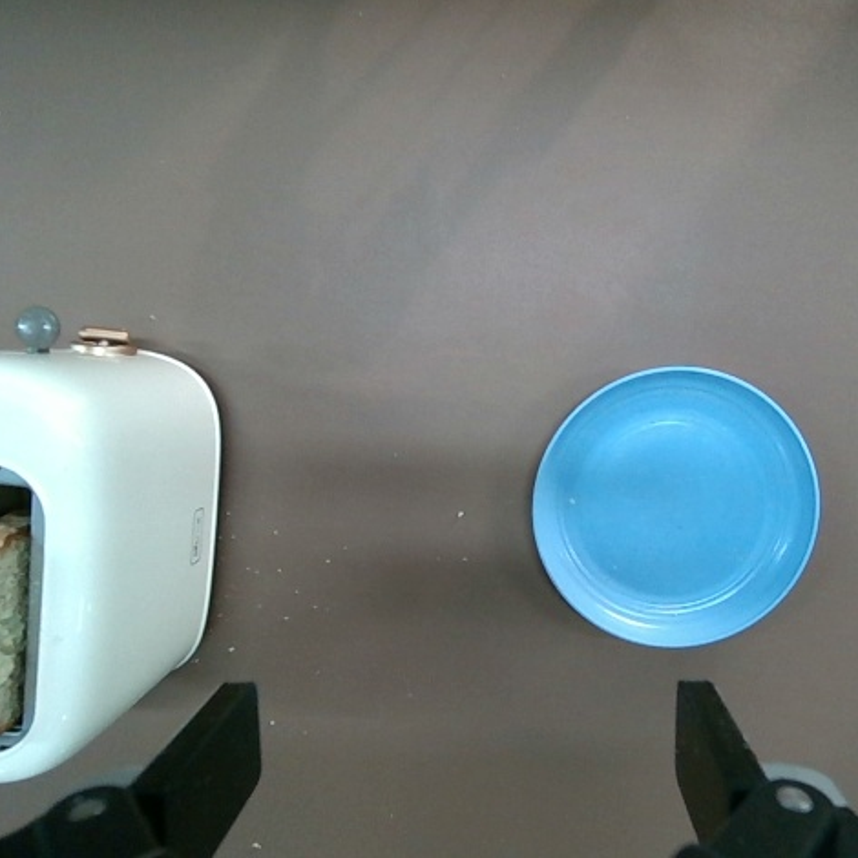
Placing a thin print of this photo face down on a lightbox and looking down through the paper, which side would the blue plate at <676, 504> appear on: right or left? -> left
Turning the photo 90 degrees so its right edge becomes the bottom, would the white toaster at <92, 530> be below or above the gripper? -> above
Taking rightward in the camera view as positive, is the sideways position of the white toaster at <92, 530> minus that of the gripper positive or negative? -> negative
